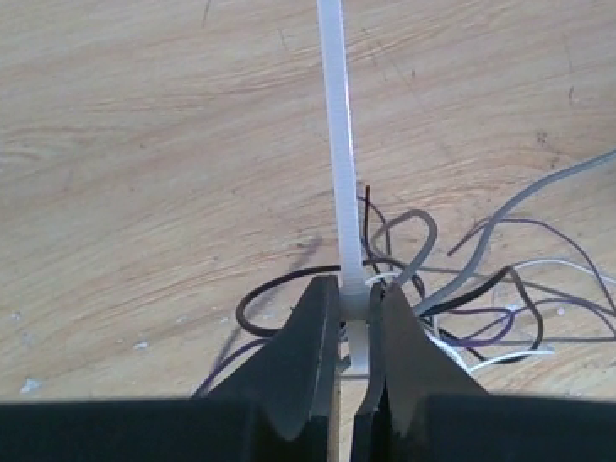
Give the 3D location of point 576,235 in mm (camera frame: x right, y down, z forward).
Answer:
(183, 3, 439)

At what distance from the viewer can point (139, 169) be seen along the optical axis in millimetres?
445

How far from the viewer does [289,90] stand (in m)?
0.464

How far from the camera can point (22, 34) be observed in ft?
1.546

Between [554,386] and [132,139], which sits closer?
[554,386]

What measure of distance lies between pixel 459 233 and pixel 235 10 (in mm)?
228

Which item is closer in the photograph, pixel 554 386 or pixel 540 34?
pixel 554 386

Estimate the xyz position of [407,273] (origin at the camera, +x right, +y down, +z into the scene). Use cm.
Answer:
(6.5, 2.8, 42.8)

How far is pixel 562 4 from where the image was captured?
0.492 metres

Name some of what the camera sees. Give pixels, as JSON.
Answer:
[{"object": "zip tie", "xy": [329, 21]}]

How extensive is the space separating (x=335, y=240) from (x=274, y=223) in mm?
41

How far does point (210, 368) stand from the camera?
0.408m

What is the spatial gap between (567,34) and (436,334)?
0.253 m

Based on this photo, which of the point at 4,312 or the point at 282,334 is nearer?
the point at 282,334

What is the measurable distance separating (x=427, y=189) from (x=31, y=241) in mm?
258

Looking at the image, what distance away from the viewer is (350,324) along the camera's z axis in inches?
4.53

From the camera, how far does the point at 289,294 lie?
0.423 m

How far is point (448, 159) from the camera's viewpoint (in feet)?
1.485
